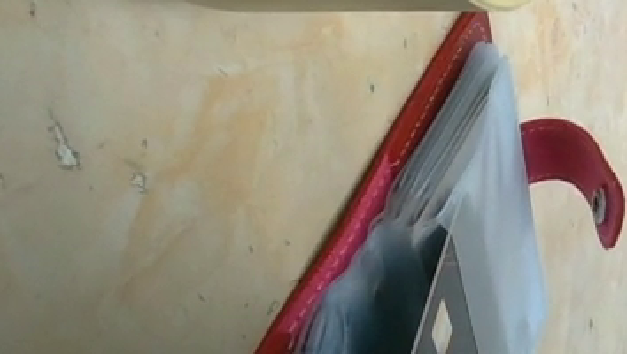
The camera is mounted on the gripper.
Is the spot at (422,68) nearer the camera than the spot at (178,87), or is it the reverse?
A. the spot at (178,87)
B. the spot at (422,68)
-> A
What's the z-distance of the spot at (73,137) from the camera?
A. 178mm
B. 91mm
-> B
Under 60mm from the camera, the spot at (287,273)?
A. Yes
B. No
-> B
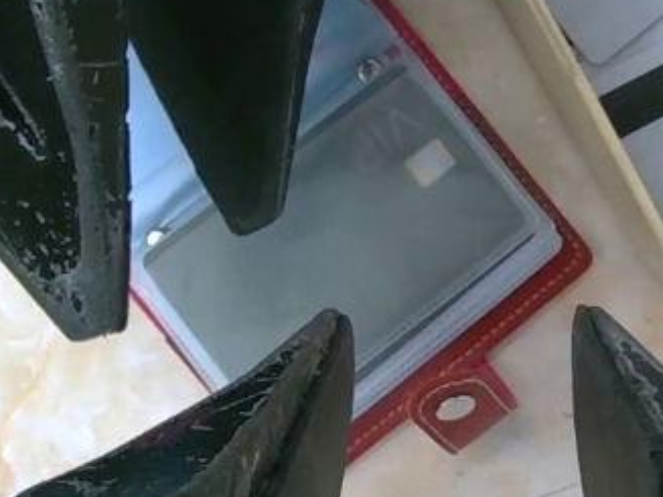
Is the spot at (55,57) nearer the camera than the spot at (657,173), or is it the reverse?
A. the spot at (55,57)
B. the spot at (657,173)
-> A
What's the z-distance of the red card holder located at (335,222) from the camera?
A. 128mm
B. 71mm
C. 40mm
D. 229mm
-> D
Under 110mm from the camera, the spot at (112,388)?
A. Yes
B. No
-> B
